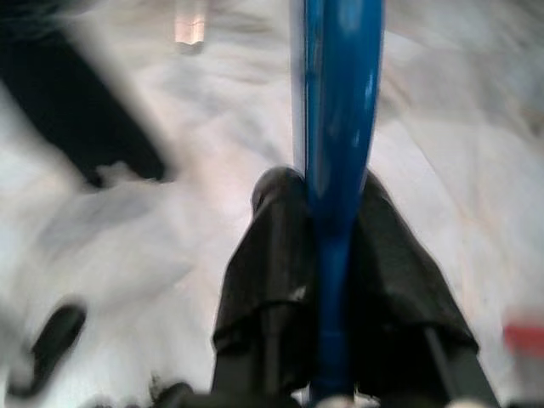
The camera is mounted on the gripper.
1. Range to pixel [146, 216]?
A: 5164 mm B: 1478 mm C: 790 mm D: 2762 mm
C: 790 mm
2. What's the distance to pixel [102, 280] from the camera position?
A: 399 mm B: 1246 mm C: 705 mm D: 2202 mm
C: 705 mm
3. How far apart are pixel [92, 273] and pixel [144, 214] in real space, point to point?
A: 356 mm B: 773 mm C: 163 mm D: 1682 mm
C: 163 mm
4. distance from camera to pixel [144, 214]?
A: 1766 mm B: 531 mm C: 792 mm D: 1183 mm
C: 792 mm
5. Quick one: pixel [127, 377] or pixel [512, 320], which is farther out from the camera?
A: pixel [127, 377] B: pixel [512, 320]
B: pixel [512, 320]
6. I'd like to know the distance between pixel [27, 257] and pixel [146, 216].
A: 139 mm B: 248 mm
B: 248 mm
